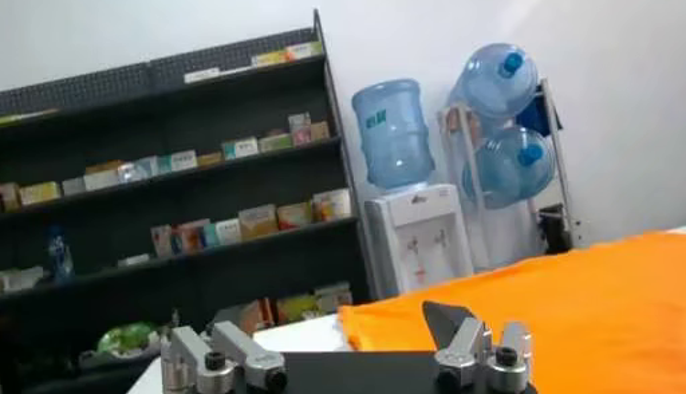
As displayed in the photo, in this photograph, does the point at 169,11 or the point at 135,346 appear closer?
the point at 135,346

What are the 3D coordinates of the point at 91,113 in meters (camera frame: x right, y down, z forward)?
(-0.960, -0.319, 1.639)

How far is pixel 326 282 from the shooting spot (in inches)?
75.19

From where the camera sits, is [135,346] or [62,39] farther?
[62,39]

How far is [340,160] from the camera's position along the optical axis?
6.302 feet

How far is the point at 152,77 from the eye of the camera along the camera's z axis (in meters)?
1.843

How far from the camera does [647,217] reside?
2.127 metres

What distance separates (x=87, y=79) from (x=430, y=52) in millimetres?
1486

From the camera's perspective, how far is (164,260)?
1.642 metres

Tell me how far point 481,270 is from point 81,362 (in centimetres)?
172.9

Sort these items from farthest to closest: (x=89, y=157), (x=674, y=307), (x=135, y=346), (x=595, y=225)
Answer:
(x=595, y=225)
(x=89, y=157)
(x=135, y=346)
(x=674, y=307)

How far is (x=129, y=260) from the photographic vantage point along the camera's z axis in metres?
1.741

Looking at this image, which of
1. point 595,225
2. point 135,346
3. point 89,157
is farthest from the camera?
point 595,225

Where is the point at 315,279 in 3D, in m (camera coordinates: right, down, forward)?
(-0.121, 0.358, 1.905)

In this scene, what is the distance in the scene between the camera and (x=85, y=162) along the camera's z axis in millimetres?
1823

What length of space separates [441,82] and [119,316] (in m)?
1.740

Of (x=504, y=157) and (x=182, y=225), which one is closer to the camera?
(x=504, y=157)

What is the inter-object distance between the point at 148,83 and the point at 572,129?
1911 mm

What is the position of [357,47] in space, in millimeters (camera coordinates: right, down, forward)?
(60, -657, 1958)

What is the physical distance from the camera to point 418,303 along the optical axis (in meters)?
0.627

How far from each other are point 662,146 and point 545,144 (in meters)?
0.900

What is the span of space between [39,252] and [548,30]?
2458 millimetres

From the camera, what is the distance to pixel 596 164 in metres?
2.091
